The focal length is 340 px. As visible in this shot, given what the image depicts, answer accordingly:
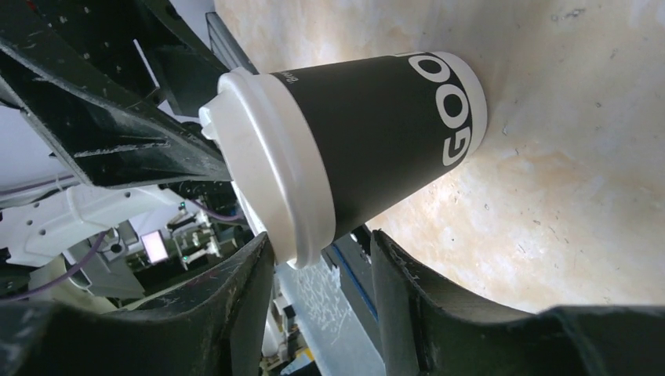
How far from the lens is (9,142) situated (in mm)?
582

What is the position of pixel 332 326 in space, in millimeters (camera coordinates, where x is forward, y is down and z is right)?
(548, 220, -1)

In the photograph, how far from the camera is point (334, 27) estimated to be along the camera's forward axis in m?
0.26

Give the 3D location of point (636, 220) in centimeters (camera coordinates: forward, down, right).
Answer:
(12.4, 1.1, 11.3)

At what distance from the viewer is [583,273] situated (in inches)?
5.88

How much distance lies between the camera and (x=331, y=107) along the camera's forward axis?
0.402 ft

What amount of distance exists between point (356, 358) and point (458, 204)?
373 mm

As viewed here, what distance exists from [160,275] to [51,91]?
4.38 m

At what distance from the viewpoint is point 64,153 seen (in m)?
0.16

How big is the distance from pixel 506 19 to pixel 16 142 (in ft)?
2.53

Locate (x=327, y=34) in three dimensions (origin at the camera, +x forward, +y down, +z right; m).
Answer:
(0.272, -0.125, -0.004)

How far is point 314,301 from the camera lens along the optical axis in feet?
1.98

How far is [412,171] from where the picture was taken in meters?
0.14

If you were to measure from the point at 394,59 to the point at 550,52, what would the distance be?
2.43 inches

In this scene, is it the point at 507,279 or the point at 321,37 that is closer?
the point at 507,279

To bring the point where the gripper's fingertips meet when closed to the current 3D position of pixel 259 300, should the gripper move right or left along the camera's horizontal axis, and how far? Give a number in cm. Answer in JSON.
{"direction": "left", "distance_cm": 1.9}

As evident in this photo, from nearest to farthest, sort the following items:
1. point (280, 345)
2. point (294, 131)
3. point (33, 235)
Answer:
1. point (294, 131)
2. point (33, 235)
3. point (280, 345)

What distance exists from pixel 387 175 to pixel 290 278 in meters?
0.63

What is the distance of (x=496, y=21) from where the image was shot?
5.72 inches

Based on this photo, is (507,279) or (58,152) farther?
(507,279)

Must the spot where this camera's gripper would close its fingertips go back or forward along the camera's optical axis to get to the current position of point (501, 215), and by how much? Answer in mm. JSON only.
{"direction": "forward", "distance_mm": 30}

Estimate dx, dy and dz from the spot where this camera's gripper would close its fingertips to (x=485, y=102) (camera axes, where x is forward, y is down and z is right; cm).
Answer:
(1.1, -6.2, 7.6)

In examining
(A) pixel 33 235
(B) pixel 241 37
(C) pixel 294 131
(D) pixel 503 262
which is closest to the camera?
(C) pixel 294 131

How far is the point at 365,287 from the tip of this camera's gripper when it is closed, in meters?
0.25

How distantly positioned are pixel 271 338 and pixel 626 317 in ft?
3.64

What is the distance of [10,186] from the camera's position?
0.64 m

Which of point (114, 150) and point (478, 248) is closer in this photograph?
point (114, 150)
